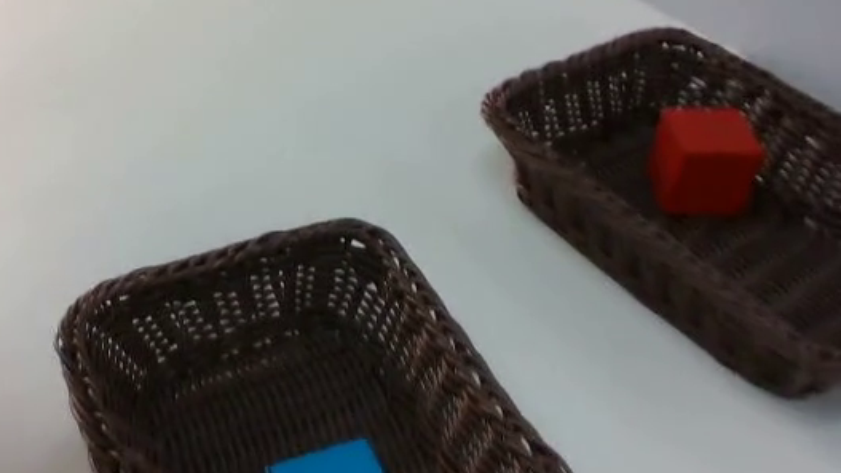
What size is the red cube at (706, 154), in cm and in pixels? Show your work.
Actual size ≈ 6.6 cm
Opposite edges: (706, 109), (706, 214)
Size in the image = 214 − 109 = 105 px
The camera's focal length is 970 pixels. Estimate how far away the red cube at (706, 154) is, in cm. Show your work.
Depth = focal length × actual size ÷ size in the image = 970 × 6.6 ÷ 105 = 61.0 cm
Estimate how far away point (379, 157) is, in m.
0.70
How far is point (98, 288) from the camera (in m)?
0.52
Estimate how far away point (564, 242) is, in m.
0.64
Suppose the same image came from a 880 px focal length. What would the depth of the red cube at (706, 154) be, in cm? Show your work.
Depth = focal length × actual size ÷ size in the image = 880 × 6.6 ÷ 105 = 55.3 cm
